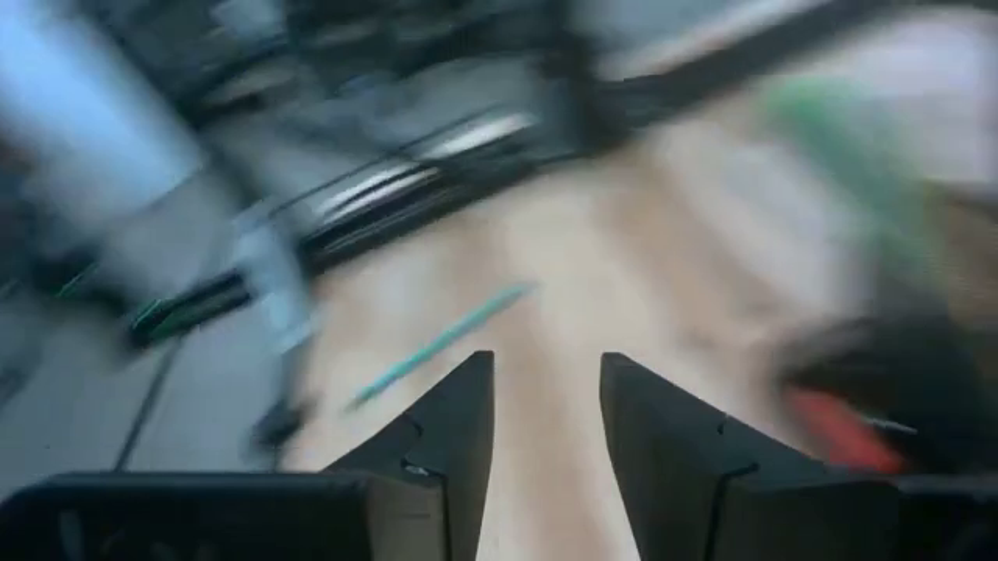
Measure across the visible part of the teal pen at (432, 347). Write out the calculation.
Actual span ≈ 18.7 cm
Opposite edges: (348, 405), (527, 283)
Apparent span = √((527 − 348)² + (405 − 283)²) = 217 px
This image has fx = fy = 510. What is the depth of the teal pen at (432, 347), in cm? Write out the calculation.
Distance = focal length × actual span / apparent span = 510 × 18.7 / 217 = 43.9 cm
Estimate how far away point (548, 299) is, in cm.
42.8
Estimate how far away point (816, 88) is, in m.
0.484
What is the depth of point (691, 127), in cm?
52.0
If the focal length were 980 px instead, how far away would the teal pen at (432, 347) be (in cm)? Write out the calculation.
Distance = focal length × actual span / apparent span = 980 × 18.7 / 217 = 84.5 cm
